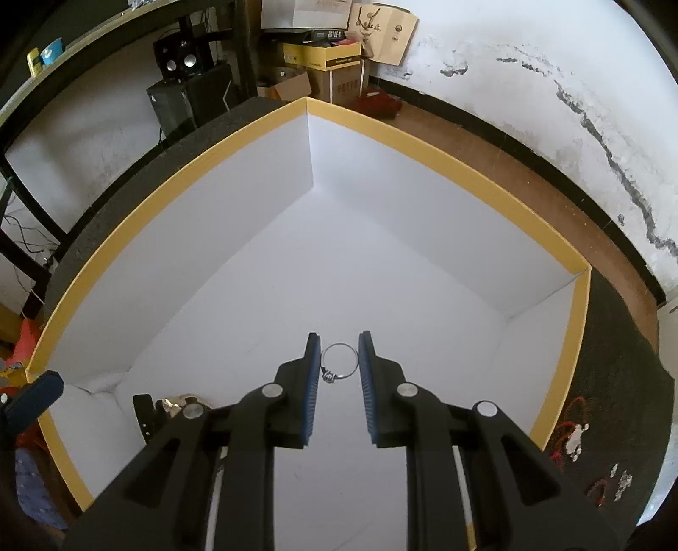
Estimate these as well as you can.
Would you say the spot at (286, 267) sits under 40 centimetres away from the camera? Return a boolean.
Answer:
true
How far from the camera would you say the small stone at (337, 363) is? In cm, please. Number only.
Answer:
18.6
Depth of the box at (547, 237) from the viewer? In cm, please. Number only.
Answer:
11.9
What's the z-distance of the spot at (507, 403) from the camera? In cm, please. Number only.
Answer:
11.5
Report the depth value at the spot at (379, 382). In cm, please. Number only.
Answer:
8.5
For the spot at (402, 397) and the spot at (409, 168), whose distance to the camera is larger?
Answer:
spot at (409, 168)
